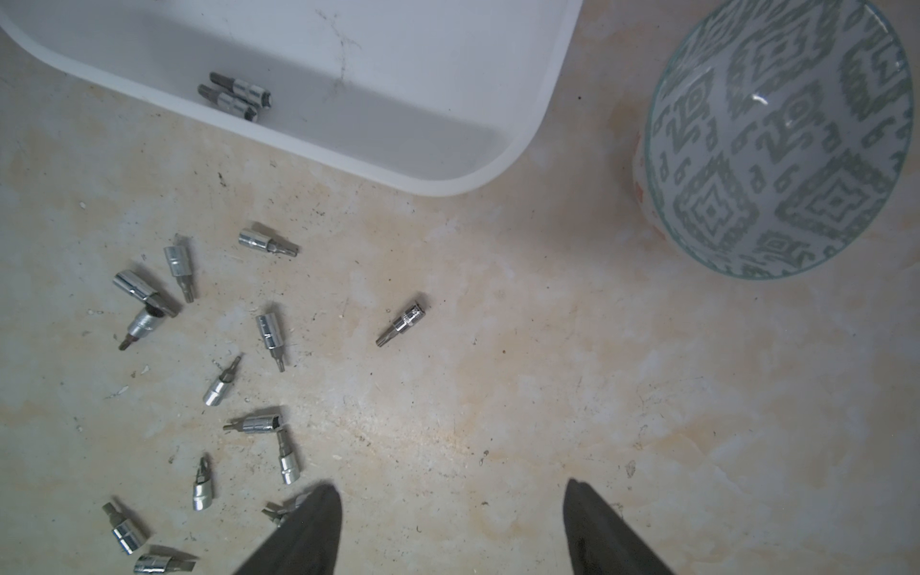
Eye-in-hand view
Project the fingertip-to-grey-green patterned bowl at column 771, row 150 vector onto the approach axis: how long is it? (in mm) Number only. 138
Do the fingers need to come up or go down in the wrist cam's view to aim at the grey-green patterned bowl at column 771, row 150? up
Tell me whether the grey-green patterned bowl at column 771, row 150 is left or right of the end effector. right
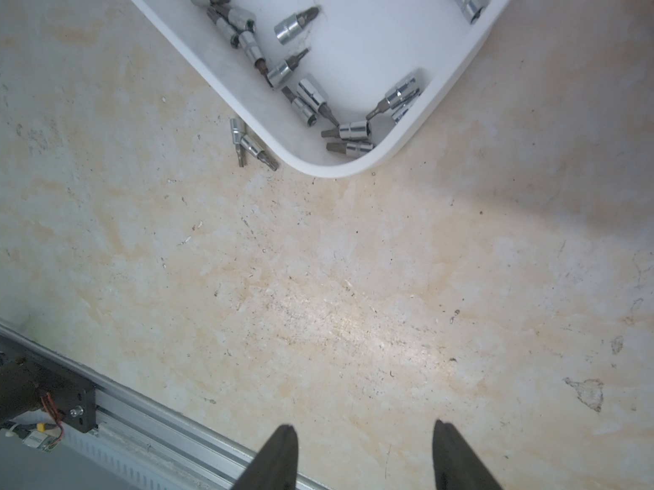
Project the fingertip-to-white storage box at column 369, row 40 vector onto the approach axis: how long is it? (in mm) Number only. 176
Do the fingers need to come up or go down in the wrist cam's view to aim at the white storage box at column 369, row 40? up
